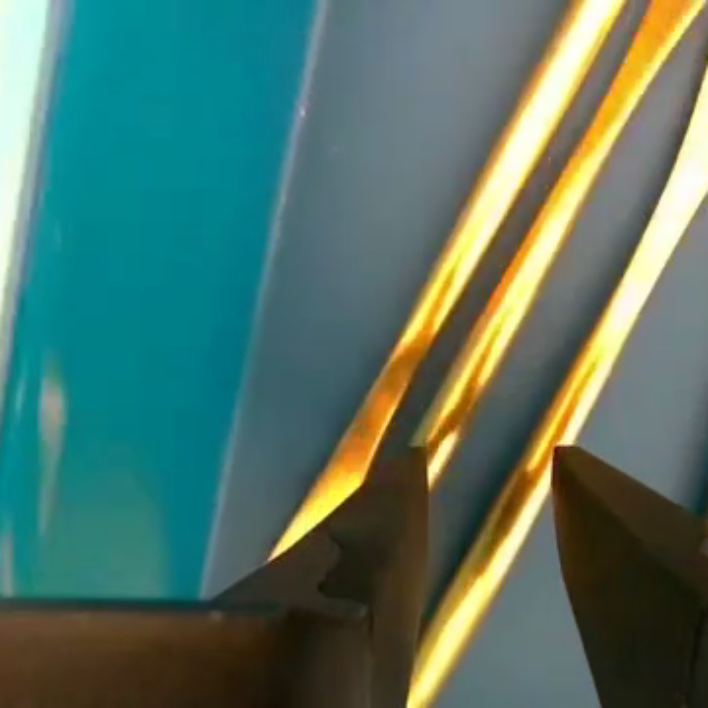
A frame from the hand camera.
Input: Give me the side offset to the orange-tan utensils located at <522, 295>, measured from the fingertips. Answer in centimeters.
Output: 0.8 centimeters right
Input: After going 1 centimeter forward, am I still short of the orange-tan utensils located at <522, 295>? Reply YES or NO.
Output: YES
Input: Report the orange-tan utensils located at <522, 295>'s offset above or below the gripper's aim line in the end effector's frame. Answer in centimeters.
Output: 2.5 centimeters up
